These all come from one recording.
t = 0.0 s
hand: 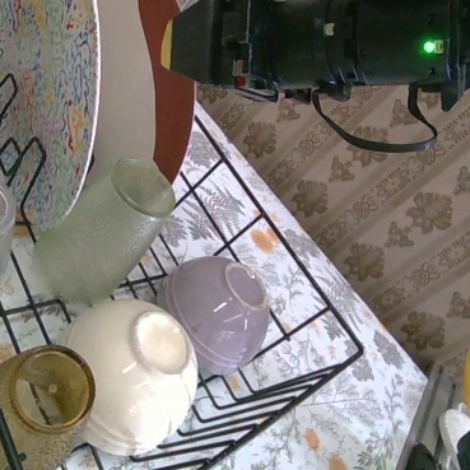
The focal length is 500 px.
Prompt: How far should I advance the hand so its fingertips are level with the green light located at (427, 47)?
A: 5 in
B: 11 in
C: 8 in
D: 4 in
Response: C

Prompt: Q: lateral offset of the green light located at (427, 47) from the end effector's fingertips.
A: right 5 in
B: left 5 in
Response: A

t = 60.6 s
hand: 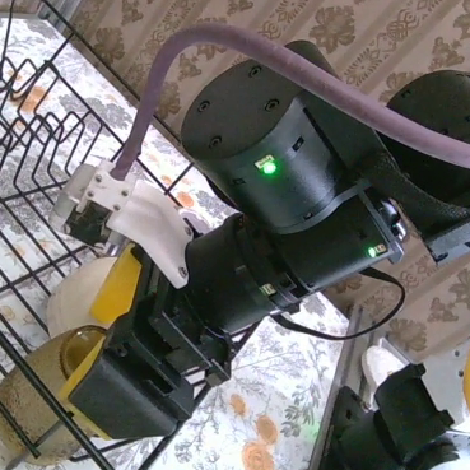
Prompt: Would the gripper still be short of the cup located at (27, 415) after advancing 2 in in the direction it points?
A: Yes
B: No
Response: A

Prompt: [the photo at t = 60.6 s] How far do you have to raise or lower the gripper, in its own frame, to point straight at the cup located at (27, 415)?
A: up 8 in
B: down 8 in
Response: B

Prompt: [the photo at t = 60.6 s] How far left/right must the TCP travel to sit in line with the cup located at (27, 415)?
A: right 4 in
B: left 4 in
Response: B

